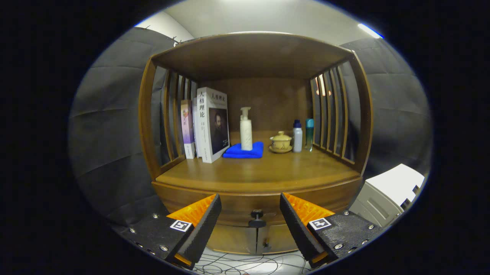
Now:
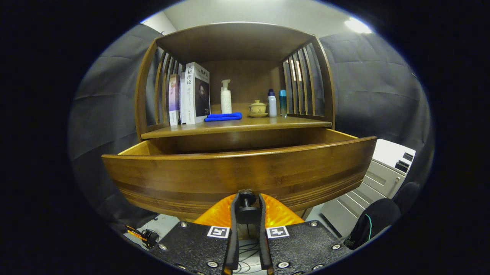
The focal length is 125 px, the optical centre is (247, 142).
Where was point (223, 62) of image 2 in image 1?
[242, 80]
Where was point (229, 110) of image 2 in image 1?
[250, 144]
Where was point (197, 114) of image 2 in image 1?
[214, 151]
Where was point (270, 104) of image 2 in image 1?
[296, 138]
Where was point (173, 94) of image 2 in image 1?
[186, 124]
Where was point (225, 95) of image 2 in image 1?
[245, 126]
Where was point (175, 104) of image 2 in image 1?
[190, 135]
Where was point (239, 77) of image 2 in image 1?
[261, 99]
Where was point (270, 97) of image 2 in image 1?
[296, 130]
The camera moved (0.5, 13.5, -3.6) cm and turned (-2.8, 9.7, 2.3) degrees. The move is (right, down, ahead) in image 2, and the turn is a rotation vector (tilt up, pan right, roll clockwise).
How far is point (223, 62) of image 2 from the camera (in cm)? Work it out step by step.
In image 1: (242, 80)
Lens distortion: too large to triangulate
Estimated depth ~ 51.5 cm
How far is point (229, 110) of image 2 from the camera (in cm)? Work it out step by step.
In image 1: (250, 144)
Lens distortion: too large to triangulate
Estimated depth ~ 50.5 cm
